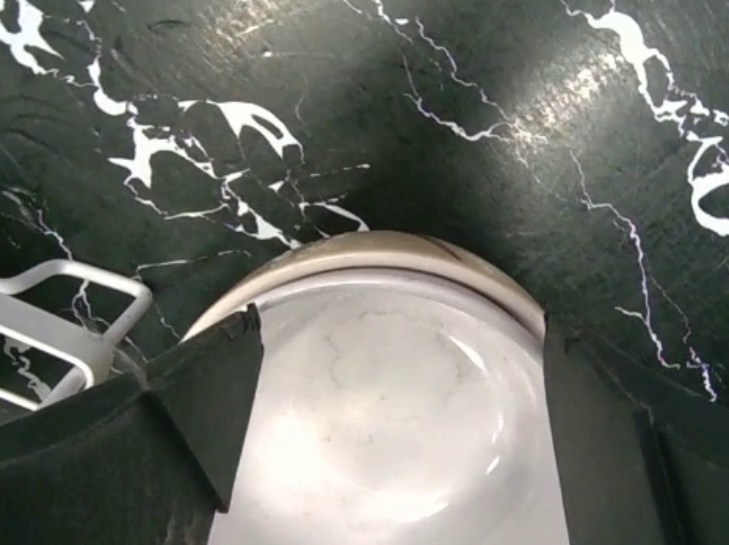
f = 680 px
The round white ceramic bowl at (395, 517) is located 3.4 inches from the end effector's fingertips.
